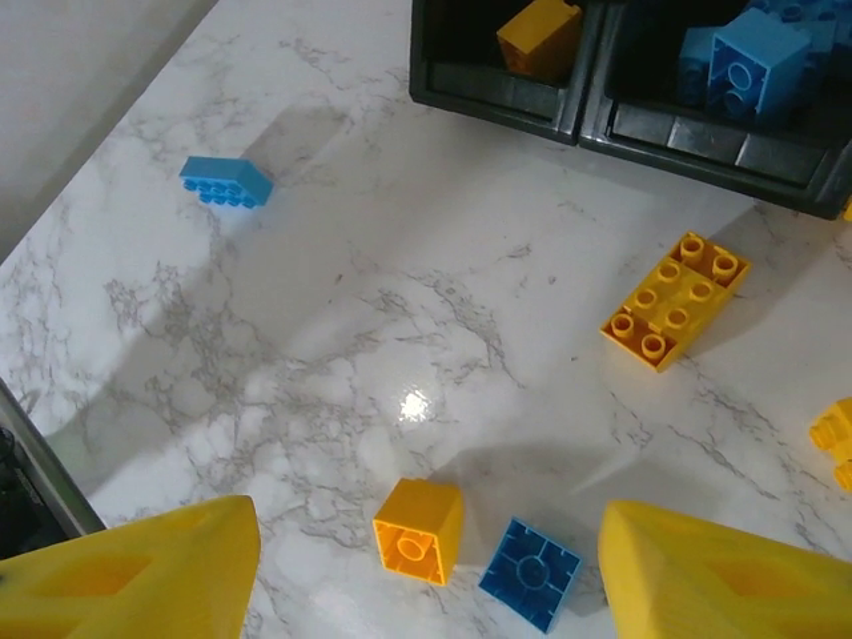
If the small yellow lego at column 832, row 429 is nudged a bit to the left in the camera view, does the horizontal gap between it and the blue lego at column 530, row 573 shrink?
yes
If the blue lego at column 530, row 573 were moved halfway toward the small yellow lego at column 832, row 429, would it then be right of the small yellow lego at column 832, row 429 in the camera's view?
no
